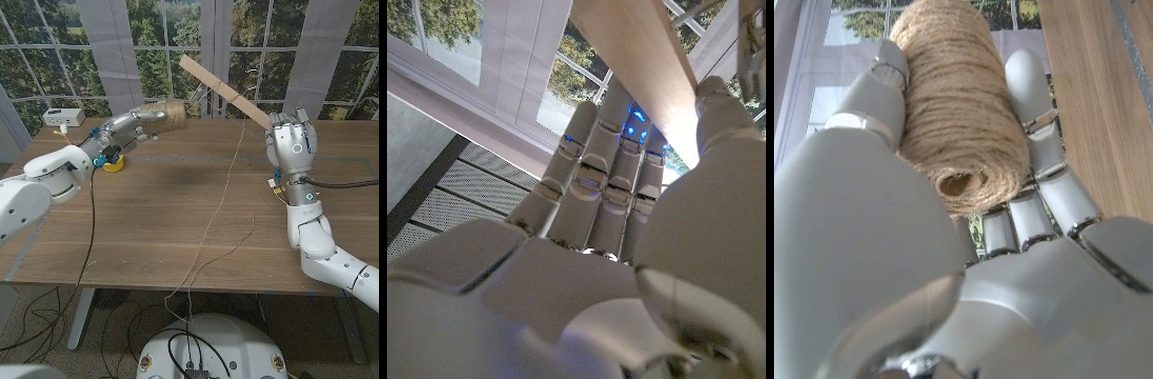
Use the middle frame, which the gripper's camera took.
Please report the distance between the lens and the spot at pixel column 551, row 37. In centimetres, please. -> 52.8 centimetres
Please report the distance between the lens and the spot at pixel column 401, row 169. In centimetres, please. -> 125.7 centimetres
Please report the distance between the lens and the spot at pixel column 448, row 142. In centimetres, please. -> 157.2 centimetres
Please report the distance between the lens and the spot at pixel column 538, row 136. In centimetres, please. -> 74.1 centimetres
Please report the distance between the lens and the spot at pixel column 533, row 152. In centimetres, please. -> 79.8 centimetres
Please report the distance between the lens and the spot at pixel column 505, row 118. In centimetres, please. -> 73.7 centimetres
